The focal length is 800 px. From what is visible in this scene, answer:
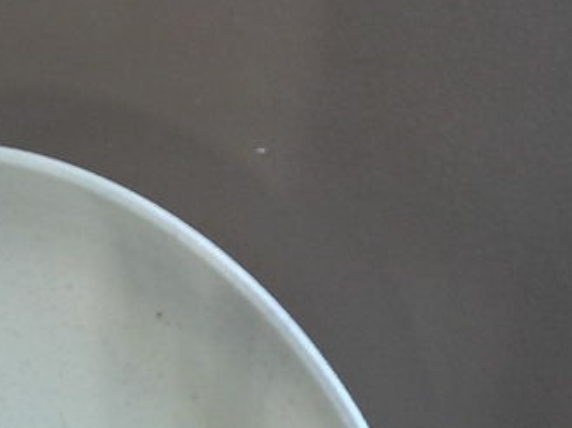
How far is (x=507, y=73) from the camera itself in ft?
0.529

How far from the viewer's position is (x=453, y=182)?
0.542 feet

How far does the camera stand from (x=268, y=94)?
6.88 inches

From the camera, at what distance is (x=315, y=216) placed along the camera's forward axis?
17.3 cm

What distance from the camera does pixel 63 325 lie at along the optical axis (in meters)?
0.186

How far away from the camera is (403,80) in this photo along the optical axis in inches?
6.57

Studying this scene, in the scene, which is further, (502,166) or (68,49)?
(68,49)

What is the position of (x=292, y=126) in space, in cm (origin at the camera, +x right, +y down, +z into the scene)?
(0.2, -1.9, 17.4)

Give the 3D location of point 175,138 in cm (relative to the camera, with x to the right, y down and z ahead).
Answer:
(-2.5, -1.7, 18.1)

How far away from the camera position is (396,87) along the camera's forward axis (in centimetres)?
16.7

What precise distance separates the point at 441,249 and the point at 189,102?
65mm

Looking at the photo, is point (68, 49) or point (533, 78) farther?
point (68, 49)

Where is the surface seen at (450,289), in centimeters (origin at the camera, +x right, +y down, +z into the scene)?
(3.4, 1.6, 16.7)

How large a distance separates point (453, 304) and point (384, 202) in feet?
0.083

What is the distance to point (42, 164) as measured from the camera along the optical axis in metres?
0.183

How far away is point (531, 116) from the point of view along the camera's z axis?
0.160 meters

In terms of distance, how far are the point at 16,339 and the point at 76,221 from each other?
0.033m

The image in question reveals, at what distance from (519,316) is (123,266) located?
86 millimetres

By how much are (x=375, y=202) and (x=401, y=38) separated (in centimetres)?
3.5

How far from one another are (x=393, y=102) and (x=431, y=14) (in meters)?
0.020

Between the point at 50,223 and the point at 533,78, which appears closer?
the point at 533,78
